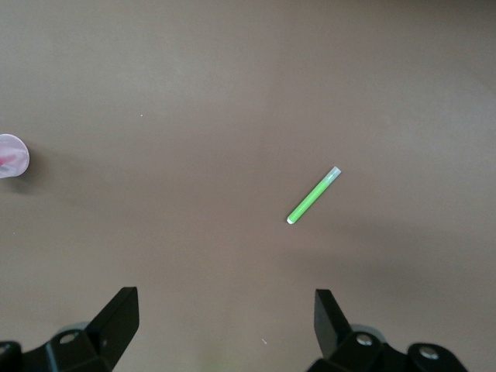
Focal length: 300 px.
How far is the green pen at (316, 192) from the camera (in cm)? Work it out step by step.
True size ≈ 13.4 cm
Edge pixels: (288, 223), (338, 169)
Size in the image = √((338 - 288)² + (223 - 169)²) = 74 px
Depth = focal length × true size / size in the image = 300 × 13.4 / 74 = 54.3 cm
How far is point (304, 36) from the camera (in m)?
0.508
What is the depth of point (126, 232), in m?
0.596
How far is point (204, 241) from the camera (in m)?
0.587
